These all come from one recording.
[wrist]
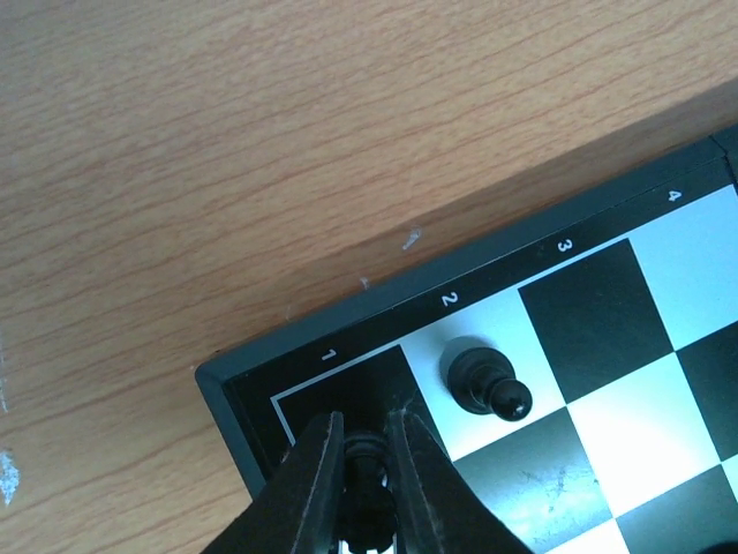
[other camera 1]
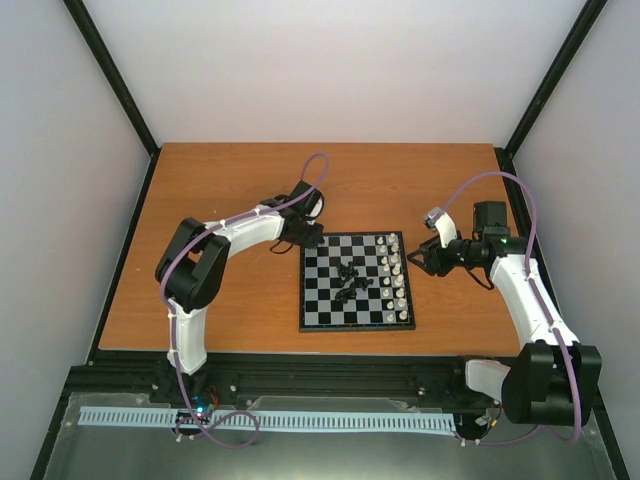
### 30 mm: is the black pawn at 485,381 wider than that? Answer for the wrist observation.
no

